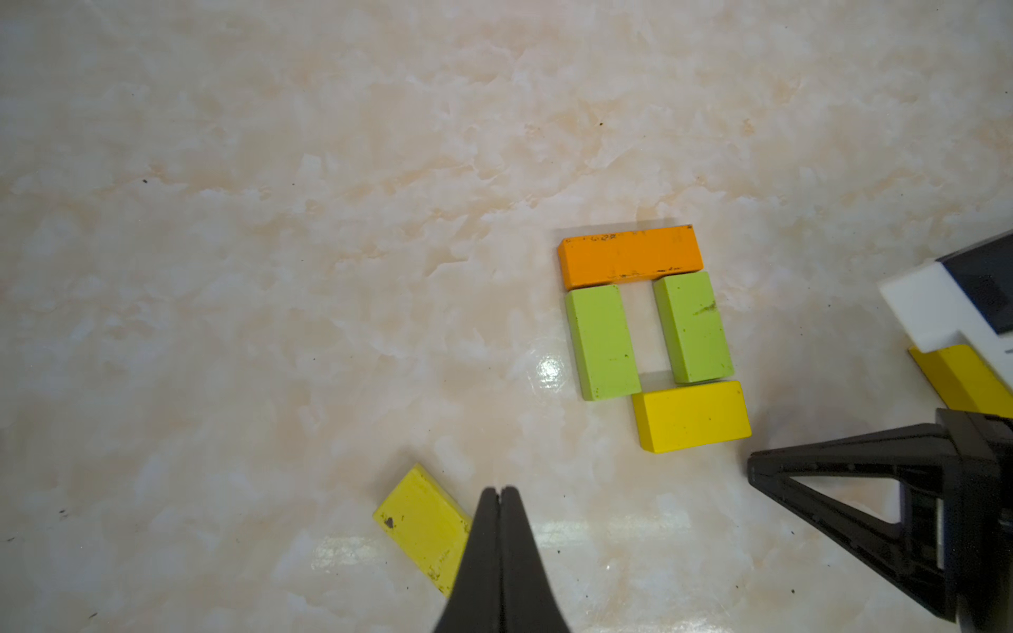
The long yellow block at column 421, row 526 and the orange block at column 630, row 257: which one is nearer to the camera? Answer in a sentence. Between the orange block at column 630, row 257 and the long yellow block at column 421, row 526, the nearer to the camera turns out to be the long yellow block.
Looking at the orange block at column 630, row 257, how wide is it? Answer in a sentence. Measured across, the orange block at column 630, row 257 comes to 0.030 meters.
